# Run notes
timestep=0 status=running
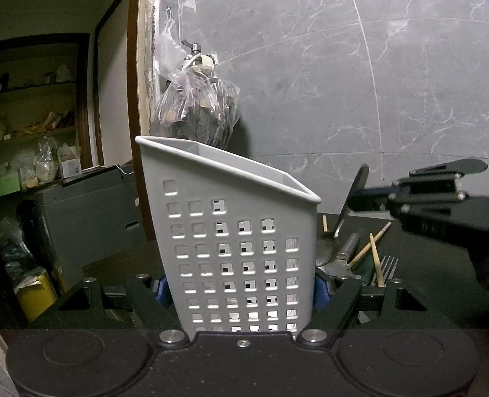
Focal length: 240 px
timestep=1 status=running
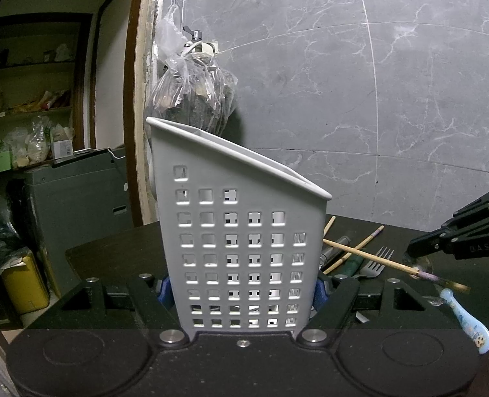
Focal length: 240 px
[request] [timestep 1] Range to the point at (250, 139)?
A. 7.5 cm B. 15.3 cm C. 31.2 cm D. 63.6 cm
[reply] D
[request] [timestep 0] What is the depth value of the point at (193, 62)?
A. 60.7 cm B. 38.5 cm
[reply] A
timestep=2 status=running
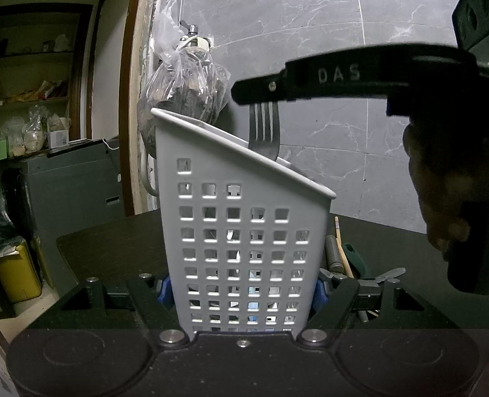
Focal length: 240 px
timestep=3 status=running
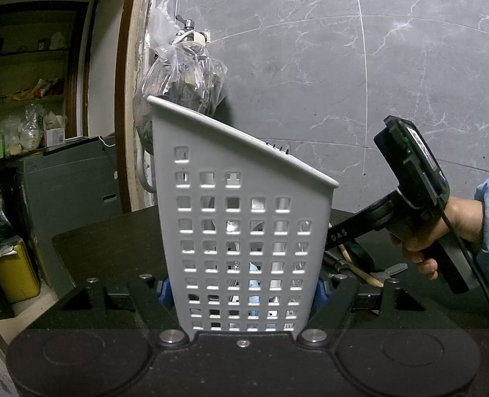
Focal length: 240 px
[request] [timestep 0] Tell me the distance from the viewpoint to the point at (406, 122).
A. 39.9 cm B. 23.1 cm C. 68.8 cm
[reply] A
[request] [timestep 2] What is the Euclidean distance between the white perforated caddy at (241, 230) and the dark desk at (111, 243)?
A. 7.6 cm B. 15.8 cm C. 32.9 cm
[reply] C
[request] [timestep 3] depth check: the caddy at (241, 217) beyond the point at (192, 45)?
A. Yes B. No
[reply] B
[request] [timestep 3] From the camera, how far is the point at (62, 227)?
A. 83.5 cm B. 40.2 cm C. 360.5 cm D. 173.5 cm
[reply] A
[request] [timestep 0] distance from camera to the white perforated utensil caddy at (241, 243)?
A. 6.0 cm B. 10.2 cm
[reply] B
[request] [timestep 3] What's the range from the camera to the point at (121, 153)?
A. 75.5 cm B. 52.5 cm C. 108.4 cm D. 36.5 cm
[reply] A
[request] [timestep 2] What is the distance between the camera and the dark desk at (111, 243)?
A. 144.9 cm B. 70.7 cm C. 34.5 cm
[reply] C
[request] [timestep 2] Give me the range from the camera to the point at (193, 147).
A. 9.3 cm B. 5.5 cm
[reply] A
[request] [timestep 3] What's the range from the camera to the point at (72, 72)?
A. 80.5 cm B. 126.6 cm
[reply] B
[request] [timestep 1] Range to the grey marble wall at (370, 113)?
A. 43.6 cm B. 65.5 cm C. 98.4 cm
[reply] A
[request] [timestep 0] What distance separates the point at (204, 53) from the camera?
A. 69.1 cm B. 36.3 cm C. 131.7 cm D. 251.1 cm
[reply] A
